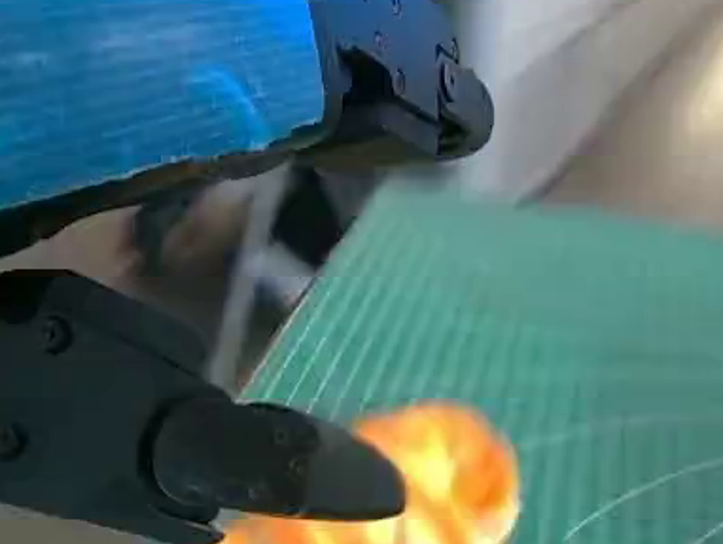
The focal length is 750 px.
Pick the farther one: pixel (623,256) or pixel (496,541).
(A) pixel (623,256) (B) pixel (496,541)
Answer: A
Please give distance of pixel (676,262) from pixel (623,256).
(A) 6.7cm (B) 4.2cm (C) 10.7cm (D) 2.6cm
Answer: D
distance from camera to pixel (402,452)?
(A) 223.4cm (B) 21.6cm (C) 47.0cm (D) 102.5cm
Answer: B
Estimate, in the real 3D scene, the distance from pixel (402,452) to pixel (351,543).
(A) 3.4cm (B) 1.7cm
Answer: A
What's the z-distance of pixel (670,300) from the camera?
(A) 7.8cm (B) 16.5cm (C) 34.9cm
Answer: C
